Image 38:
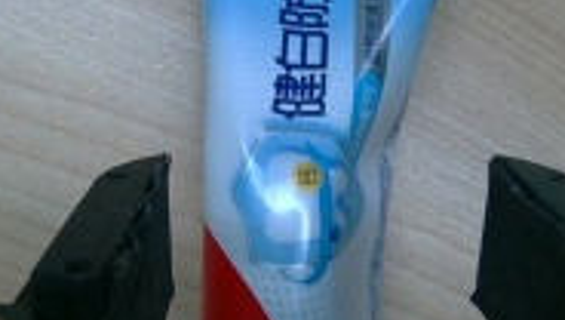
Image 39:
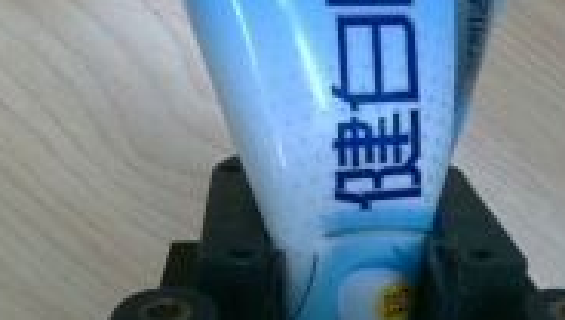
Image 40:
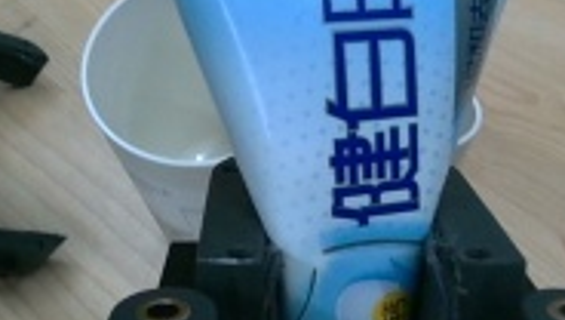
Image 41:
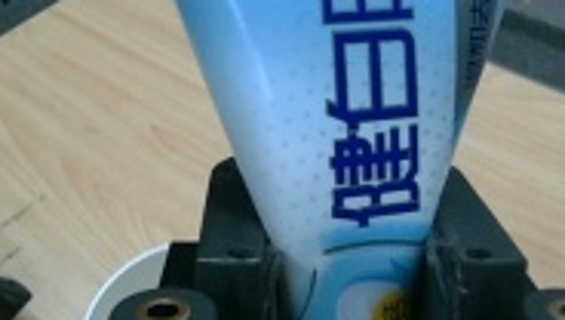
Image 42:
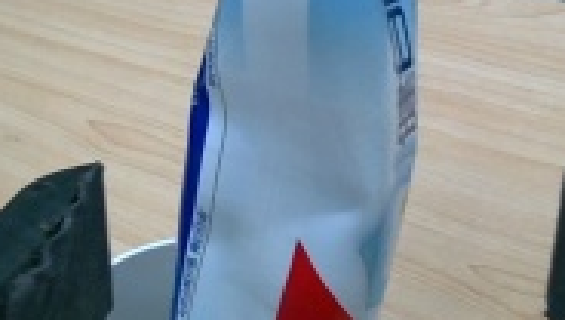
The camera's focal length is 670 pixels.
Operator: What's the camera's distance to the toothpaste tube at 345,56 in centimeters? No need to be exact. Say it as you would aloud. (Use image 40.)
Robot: seven centimetres
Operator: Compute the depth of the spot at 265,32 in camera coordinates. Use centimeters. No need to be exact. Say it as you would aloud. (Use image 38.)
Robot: thirteen centimetres
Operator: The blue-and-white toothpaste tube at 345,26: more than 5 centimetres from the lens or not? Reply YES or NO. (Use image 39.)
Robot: YES
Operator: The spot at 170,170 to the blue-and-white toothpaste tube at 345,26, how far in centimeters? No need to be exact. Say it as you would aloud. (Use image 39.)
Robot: thirteen centimetres
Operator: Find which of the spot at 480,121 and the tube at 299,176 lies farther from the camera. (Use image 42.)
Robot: the spot at 480,121
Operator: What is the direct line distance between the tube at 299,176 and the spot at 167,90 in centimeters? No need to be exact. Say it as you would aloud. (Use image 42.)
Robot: twenty-seven centimetres
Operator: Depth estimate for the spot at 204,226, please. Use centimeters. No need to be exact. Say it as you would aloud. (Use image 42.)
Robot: nine centimetres
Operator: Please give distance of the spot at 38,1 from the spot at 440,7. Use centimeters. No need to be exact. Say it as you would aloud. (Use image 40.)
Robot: thirty-two centimetres
